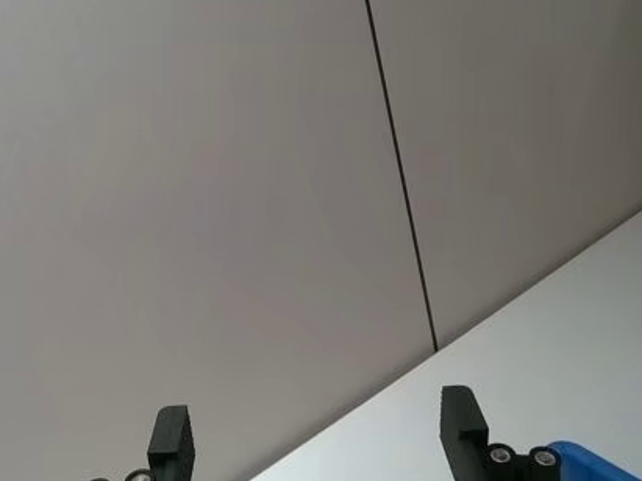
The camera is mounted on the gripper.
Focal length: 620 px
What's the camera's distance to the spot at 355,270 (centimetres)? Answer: Approx. 53.7 centimetres.
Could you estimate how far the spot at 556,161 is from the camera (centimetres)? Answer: Approx. 66.6 centimetres.
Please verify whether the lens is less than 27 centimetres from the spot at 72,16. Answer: No.
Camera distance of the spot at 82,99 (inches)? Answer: Approx. 14.7 inches.
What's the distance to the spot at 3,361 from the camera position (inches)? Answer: Approx. 15.0 inches.
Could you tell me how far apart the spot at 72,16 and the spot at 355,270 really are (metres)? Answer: Approx. 0.300 metres.
